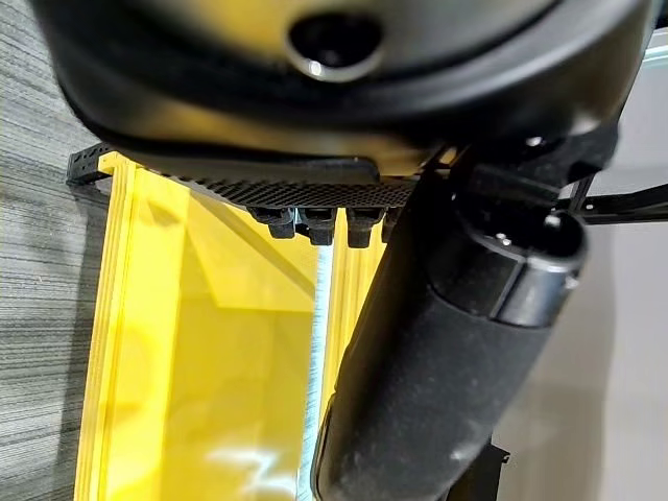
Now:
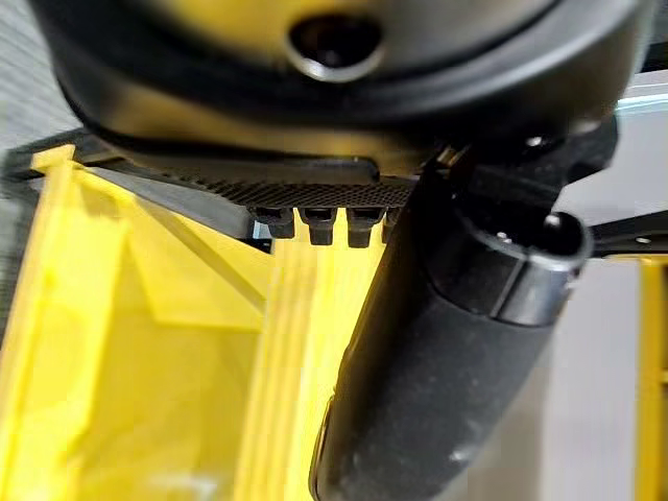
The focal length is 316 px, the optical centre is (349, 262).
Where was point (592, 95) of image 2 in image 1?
on the gripper
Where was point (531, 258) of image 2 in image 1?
on the gripper
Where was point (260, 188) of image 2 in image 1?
on the gripper
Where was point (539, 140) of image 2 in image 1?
on the gripper
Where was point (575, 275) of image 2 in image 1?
on the gripper
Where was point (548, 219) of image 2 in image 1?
on the gripper
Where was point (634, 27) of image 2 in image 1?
on the gripper
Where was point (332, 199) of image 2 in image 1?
on the gripper
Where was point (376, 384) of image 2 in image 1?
on the gripper
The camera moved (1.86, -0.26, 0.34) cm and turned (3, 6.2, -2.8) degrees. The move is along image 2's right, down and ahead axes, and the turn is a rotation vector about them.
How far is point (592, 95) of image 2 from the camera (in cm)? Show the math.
In image 1: it moves with the camera, so can't triangulate
Depth by eye: about 5.1 cm
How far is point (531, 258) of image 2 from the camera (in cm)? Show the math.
In image 1: it moves with the camera, so can't triangulate
Depth by eye: about 5.5 cm
